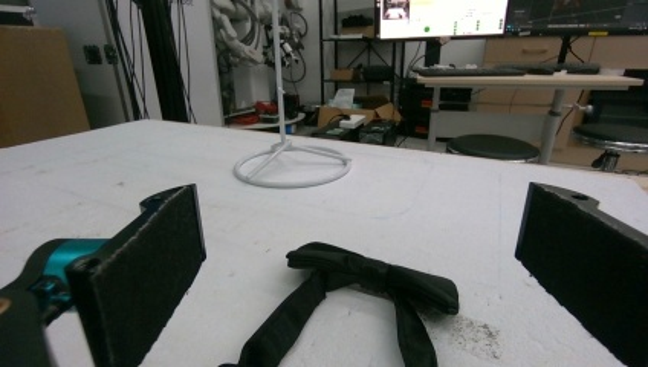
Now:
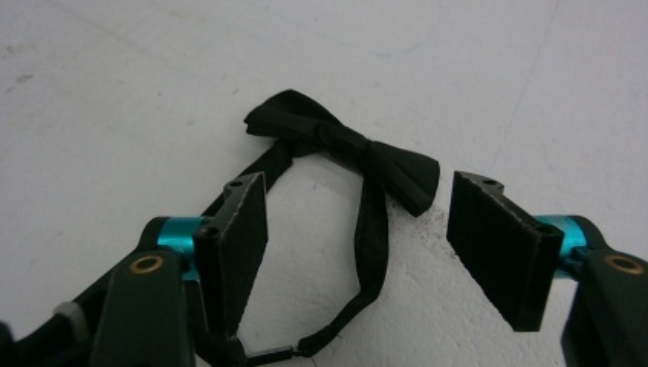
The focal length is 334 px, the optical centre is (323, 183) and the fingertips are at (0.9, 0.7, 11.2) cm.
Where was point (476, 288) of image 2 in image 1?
out of view
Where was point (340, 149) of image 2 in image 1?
[367, 274]
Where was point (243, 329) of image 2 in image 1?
out of view
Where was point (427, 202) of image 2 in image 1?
[455, 304]
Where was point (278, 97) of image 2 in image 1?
[308, 245]
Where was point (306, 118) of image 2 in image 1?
[335, 253]
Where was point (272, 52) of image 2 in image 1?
[294, 223]
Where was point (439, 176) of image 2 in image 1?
[457, 289]
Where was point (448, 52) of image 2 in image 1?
[432, 211]
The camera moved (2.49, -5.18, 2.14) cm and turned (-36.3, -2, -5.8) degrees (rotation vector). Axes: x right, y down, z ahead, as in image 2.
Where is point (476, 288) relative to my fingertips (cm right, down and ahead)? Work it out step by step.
In image 1: out of view, so can't triangulate
Estimated depth ≈ 14.7 cm
Right of the camera = (x - centre x) * depth / focal length = (476 - 323) * 14.7 / 334 = 6.7 cm
Down from the camera = (y - centre y) * depth / focal length = (288 - 183) * 14.7 / 334 = 4.6 cm
From the fingertips = (right, down, depth) - fingertips = (6.7, 4.6, 14.7) - (0.9, 0.7, 11.2) = (5.8, 3.9, 3.5) cm
Between the fingers? no
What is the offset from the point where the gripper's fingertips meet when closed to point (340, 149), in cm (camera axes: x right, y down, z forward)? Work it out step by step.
In image 1: (367, 274)
Lens distortion: small
Without the rotation = (367, 274) rotated by (36.3, 2, 5.8) degrees = (382, 60)
Shift in y = 60 - 149 = -89 px
Pixels from centre = 60 - 183 = -123 px
Depth = (focal length * move down - pixels from centre * move ahead) / shift = (334 * (-5.18) - (-123) * 2.14) / (-89) = (-1730.12 - (-263.22)) / (-89) = -1466.9 / (-89) = 16.5 cm
Right of the camera = (x - centre x) * depth / focal length = (340 - 323) * 16.5 / 334 = 0.8 cm
Down from the camera = (y - centre y) * depth / focal length = (149 - 183) * 16.5 / 334 = -1.7 cm
From the fingertips = (right, down, depth) - fingertips = (0.8, -1.7, 16.5) - (0.9, 0.7, 11.2) = (-0.1, -2.4, 5.3) cm
Between the fingers? no
